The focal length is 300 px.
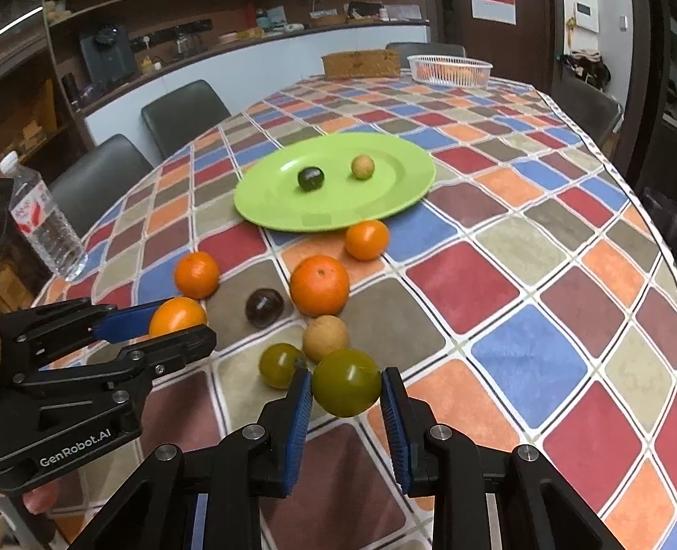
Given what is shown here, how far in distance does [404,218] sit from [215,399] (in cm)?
21.4

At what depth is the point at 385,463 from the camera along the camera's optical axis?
0.13 metres

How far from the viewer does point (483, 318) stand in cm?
18.1

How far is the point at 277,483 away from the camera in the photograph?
0.06 meters

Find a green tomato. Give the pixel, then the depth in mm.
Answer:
(347, 382), 107 mm

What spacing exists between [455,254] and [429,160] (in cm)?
13.3

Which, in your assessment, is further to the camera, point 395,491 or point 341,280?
point 341,280

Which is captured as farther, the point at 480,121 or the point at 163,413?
the point at 480,121

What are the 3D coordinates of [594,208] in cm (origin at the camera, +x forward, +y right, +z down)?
(24.9, 30.1, -8.7)

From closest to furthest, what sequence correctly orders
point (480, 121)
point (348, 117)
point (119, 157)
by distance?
point (480, 121)
point (348, 117)
point (119, 157)

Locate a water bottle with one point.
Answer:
(48,224)

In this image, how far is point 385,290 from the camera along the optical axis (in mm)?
210

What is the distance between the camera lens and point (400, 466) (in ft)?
0.23

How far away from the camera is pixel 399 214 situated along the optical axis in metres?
0.27

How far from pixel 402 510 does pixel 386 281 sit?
0.502 ft

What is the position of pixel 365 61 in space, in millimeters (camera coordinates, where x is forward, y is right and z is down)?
(797, 81, -706)

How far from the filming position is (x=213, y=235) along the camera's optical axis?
296 mm

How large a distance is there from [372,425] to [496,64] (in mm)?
2518

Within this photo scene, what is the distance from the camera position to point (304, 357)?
0.17 m
